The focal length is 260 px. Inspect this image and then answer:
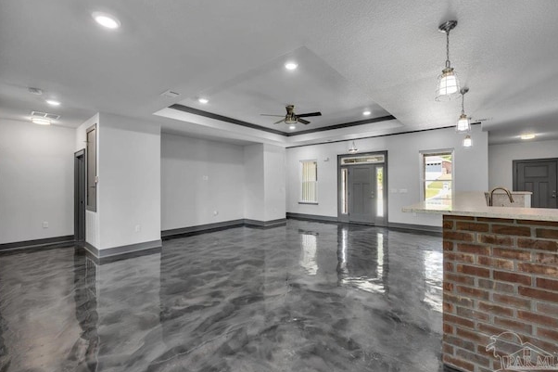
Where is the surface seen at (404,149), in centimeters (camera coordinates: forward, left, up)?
(736, -347, 100)

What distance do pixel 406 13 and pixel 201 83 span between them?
2463 mm

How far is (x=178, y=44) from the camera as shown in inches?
99.6

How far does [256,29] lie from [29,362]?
3.20 meters

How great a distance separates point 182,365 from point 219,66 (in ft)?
9.41

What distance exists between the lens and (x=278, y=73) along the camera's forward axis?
390 cm

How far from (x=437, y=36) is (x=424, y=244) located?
444 cm

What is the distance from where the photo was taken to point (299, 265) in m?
4.27

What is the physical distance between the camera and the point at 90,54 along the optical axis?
8.96 ft

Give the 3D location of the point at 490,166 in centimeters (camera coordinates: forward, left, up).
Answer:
(900, -716, 65)

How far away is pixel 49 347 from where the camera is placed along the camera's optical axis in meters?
2.17

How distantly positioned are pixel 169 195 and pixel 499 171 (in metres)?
10.4

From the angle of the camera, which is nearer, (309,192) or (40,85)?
(40,85)

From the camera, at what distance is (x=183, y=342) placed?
2.22 metres

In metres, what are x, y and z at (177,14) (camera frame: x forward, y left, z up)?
(2.10, 0.80, 1.36)

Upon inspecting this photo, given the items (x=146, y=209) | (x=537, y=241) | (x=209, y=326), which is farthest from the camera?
(x=146, y=209)

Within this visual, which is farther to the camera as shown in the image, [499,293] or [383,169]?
[383,169]

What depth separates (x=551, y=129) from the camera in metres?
6.59

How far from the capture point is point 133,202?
5138mm

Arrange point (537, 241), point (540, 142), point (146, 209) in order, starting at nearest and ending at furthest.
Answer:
1. point (537, 241)
2. point (146, 209)
3. point (540, 142)

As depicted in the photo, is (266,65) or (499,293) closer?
(499,293)

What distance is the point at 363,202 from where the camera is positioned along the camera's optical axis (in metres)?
8.20

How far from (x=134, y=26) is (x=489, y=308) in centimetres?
344
